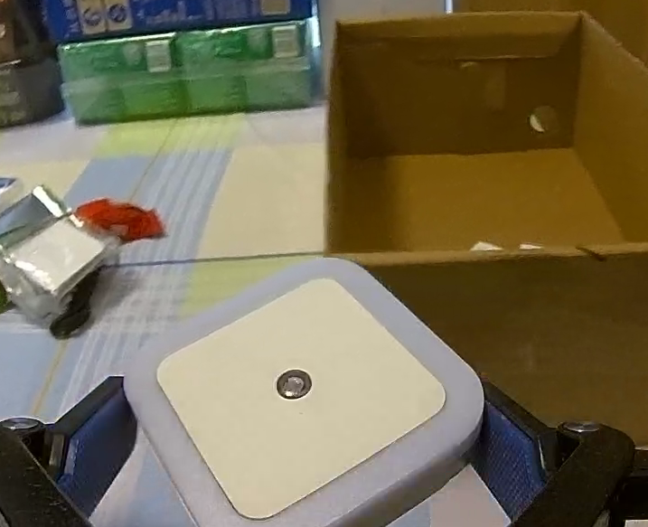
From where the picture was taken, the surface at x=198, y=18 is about 624 mm away.
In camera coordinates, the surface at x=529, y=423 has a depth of 105 mm.
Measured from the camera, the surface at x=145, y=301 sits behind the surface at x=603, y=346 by 178 mm.
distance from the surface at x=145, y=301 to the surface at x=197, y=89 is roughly 292 mm
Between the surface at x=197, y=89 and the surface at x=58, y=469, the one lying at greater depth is the surface at x=197, y=89.
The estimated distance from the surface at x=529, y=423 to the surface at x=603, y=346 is 188 mm.
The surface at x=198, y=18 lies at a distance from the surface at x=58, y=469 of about 600 mm.
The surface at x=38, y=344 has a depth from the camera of 418 mm.
